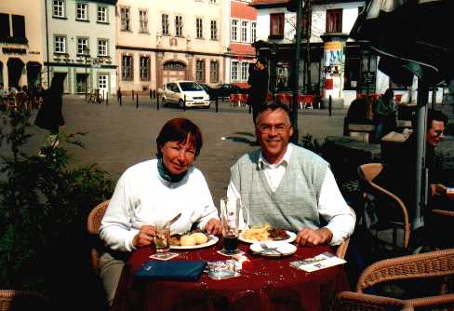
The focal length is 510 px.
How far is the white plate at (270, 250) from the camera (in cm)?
269.1
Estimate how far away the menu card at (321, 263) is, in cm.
253.9
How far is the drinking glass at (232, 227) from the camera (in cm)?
276.6
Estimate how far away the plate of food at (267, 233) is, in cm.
291.0
